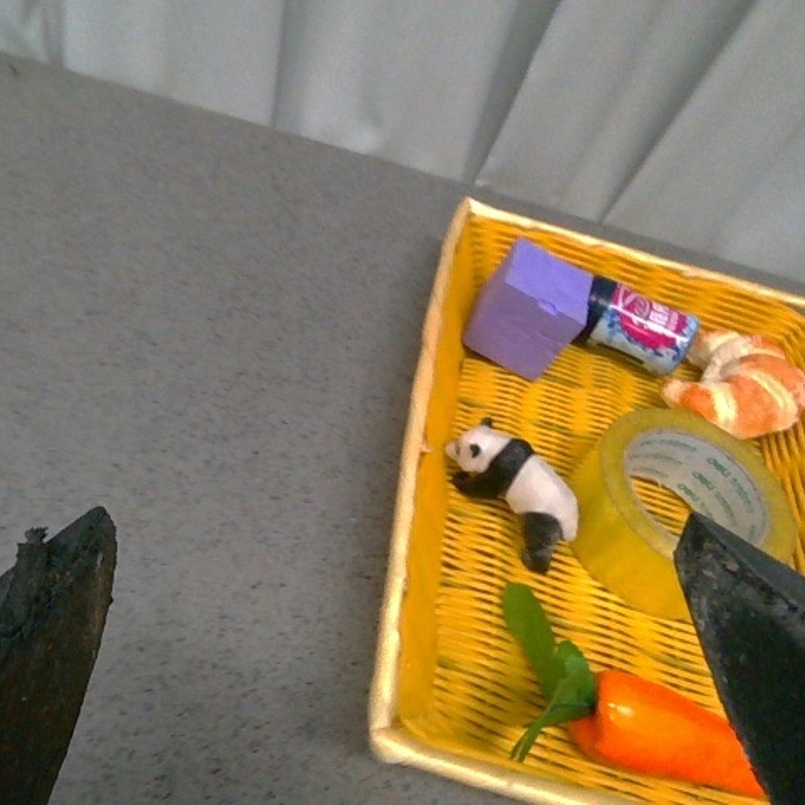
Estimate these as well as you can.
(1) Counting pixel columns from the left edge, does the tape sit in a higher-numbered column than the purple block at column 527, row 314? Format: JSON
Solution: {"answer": "yes"}
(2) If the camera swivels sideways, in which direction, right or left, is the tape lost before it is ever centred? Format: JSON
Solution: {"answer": "left"}
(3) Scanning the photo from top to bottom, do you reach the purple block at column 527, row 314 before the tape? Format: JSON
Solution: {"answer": "yes"}
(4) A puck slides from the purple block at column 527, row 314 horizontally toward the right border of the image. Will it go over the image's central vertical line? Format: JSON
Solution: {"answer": "no"}
